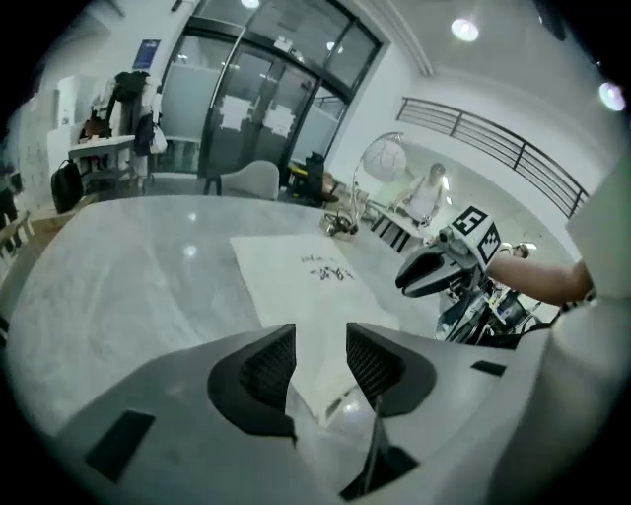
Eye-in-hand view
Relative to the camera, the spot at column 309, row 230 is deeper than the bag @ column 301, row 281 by 22.4 cm.
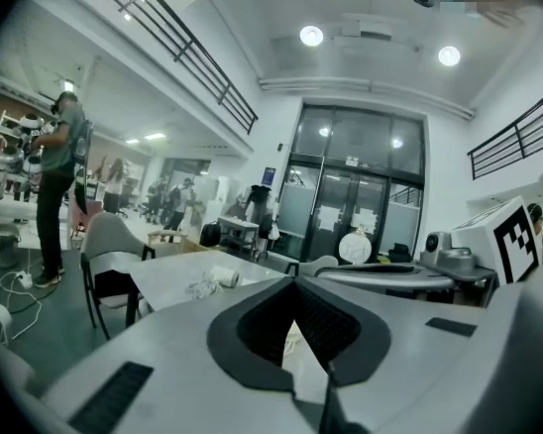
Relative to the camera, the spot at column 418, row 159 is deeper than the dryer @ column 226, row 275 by 187.8 cm.
